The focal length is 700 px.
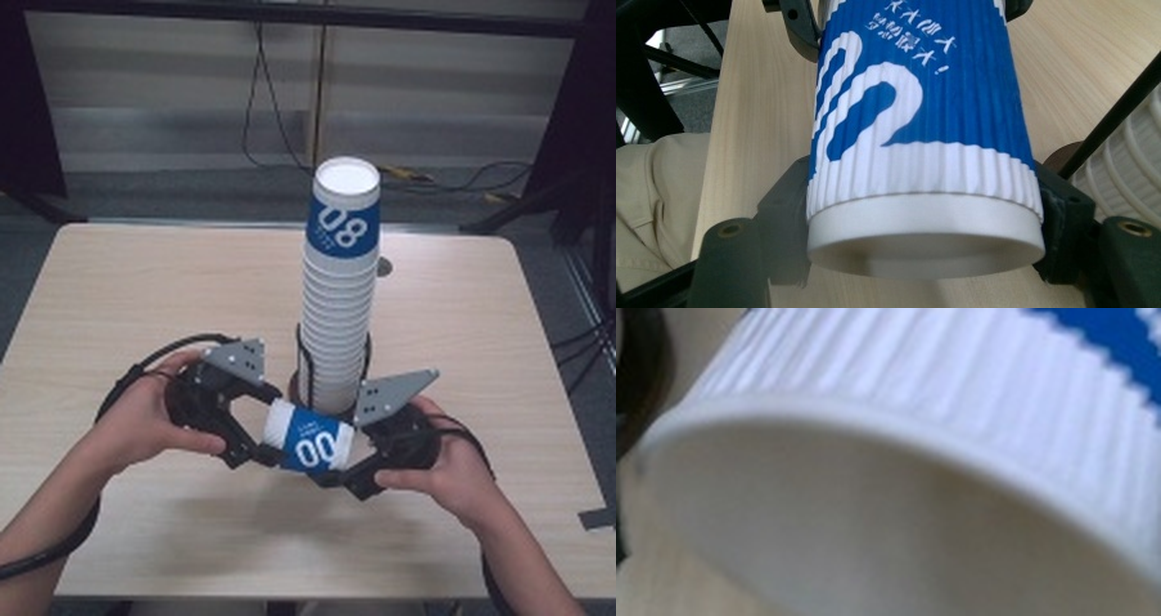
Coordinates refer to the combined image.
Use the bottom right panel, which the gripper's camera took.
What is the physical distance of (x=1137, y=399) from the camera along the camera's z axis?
3.61 inches

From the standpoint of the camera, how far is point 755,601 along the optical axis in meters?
0.194

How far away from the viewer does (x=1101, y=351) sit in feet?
0.295

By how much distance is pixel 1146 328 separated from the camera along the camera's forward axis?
0.321 feet

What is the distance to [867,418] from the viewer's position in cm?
7.6

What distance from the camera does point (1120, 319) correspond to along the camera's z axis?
94mm

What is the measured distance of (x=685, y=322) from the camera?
0.738ft

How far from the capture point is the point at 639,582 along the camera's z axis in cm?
19.0
